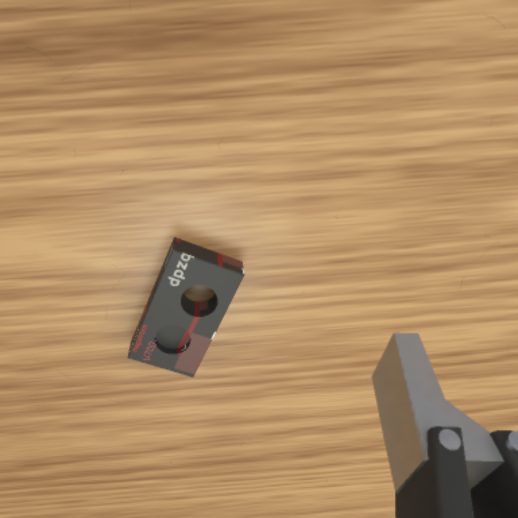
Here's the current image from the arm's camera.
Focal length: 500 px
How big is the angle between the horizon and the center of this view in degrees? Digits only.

62

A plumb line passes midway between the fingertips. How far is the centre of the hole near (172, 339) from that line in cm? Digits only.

6.5

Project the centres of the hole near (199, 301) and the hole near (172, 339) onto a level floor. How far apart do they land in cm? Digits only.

2.6

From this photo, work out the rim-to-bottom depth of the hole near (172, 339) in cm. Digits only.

0.5

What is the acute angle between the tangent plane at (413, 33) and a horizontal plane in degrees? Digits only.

0

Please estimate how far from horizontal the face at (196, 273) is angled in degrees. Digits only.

0

